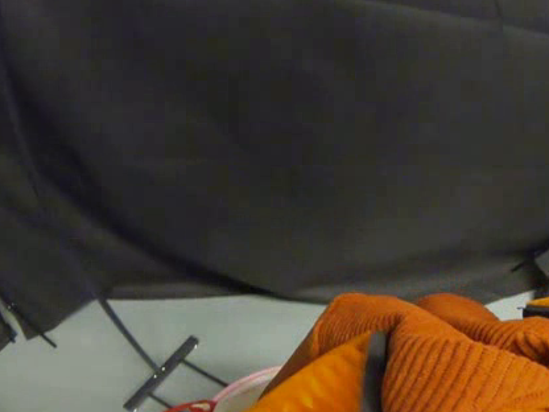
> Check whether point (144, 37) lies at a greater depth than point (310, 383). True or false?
true
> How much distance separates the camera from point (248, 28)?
24.2 inches
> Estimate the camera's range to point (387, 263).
43.1 inches
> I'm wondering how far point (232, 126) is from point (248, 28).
8.3 inches
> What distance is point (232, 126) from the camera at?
30.0 inches
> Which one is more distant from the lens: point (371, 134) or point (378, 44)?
point (371, 134)
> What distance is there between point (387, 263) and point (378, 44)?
26.9 inches
